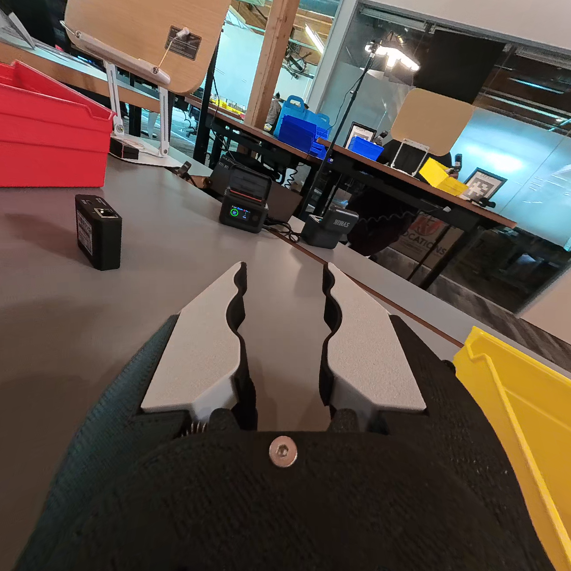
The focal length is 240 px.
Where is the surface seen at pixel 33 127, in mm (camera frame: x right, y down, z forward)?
(-268, -168, 255)

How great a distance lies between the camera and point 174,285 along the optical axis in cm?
24.4

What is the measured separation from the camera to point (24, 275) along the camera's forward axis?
7.48 inches

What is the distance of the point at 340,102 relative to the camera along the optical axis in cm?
337.9

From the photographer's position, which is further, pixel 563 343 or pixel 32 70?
pixel 563 343

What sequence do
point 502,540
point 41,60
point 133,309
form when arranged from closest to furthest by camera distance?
point 502,540, point 133,309, point 41,60

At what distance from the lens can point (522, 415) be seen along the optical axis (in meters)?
0.173

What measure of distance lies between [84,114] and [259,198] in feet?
0.804

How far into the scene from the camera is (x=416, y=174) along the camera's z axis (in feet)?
5.075

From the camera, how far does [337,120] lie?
11.359 ft

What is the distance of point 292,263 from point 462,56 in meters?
1.402

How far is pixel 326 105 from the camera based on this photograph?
3463 millimetres

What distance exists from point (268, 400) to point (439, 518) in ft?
0.496

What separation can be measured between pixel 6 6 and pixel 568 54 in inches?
161.77

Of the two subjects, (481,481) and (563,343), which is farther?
(563,343)

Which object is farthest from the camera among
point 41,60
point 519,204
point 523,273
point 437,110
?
point 523,273

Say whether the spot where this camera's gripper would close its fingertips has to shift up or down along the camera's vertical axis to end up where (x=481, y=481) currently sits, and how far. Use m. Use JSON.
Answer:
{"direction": "down", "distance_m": 0.053}

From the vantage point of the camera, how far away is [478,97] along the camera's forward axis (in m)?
2.744

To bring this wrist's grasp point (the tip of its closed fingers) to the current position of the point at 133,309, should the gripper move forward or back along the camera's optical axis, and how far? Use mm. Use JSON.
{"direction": "forward", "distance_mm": 49}

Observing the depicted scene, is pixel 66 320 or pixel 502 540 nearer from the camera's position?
pixel 502 540

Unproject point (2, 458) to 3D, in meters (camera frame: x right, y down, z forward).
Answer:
(-0.129, 0.078, 0.109)

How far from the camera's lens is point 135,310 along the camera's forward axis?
7.93 inches

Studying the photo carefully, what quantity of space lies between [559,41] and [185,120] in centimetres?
498.3

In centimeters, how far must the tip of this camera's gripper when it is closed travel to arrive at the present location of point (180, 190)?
41.8

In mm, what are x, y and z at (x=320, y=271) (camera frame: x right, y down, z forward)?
(60, -23, 405)

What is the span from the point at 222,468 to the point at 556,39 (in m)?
4.217

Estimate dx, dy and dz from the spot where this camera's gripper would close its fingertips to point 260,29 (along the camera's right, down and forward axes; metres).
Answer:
(-0.380, -3.902, 3.512)
